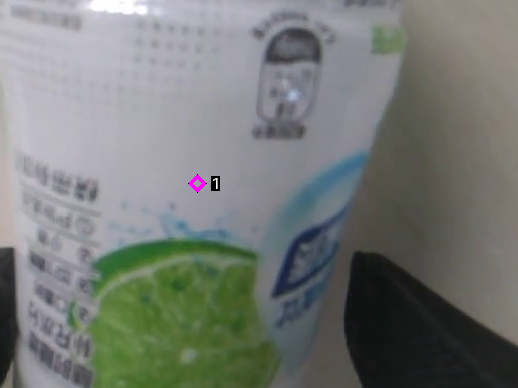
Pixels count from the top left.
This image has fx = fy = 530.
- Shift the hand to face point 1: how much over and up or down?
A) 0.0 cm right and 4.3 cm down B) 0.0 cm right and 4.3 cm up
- B
